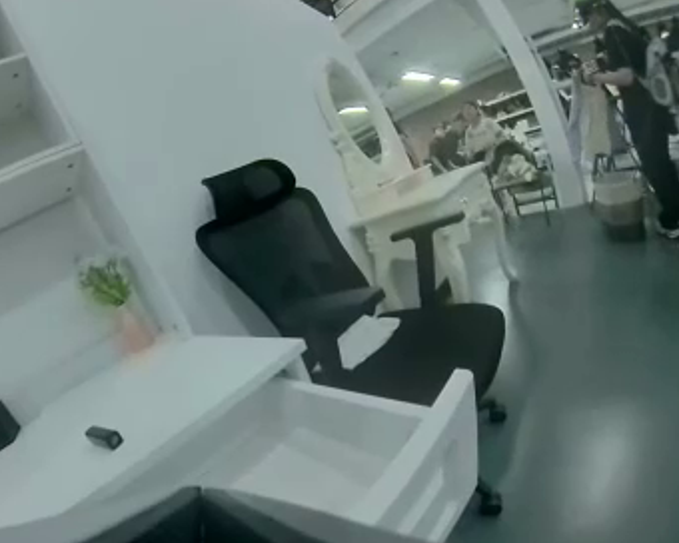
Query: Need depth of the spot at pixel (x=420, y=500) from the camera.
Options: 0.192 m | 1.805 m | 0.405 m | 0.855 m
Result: 0.192 m
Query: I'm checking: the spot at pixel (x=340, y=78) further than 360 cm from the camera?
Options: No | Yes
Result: No
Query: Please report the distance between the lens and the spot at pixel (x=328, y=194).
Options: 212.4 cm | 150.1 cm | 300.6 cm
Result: 150.1 cm
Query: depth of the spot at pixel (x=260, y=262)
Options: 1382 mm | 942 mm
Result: 942 mm
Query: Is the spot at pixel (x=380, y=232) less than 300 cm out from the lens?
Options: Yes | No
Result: Yes
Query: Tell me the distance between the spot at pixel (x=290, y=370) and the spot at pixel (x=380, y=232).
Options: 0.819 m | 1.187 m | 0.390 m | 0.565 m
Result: 1.187 m
